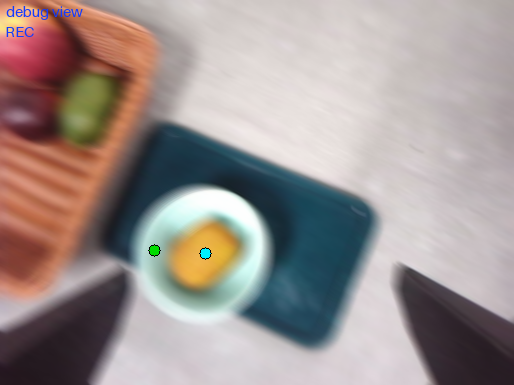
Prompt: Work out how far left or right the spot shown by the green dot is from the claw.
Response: Left by 10.6cm

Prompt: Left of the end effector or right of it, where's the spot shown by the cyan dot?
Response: Left

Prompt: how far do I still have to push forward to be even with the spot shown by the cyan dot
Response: ~19.7cm

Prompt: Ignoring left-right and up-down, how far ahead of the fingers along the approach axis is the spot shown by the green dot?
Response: ~20.0cm

